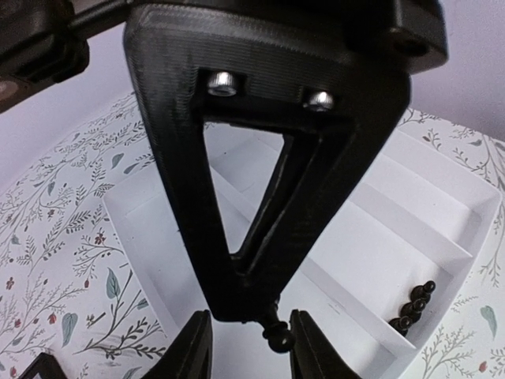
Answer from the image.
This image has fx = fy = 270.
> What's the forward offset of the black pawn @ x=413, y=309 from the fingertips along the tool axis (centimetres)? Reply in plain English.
Only counting the approach direction, the black pawn @ x=413, y=309 is forward of the fingertip plane by 3.1 centimetres.
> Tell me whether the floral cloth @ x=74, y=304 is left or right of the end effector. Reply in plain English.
To bring the tool in line with the floral cloth @ x=74, y=304, nudge it left.
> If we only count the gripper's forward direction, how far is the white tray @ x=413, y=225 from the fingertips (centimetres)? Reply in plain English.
For the fingertips to be even with the white tray @ x=413, y=225, the arm must advance 8.6 centimetres.
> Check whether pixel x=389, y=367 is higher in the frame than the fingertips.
No.
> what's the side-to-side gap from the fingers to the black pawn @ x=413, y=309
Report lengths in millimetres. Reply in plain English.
With respect to the gripper tips, the lateral displacement of the black pawn @ x=413, y=309 is 106 millimetres right.
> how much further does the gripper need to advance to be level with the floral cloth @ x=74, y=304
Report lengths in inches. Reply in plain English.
Projected onto the approach axis, the distance from the fingertips to the floral cloth @ x=74, y=304 comes to 2.6 inches.
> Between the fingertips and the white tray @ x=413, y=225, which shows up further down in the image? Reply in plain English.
The fingertips are further down in the image.
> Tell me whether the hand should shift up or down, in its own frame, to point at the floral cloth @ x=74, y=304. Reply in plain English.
In the end effector's frame, the vertical direction toward the floral cloth @ x=74, y=304 is down.
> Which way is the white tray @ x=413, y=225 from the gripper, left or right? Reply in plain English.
To bring the tool in line with the white tray @ x=413, y=225, nudge it right.
